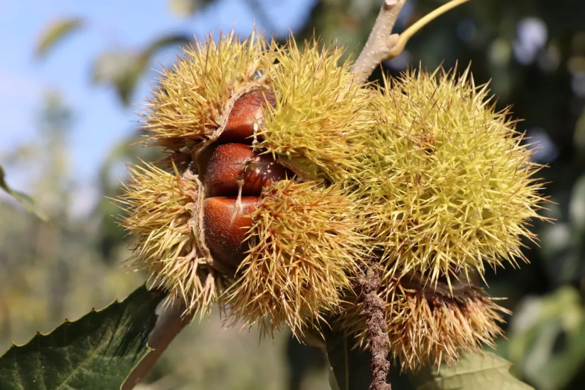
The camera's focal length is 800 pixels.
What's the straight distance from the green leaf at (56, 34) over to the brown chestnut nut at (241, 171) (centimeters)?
64.4 centimetres
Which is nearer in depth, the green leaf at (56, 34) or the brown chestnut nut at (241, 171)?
The brown chestnut nut
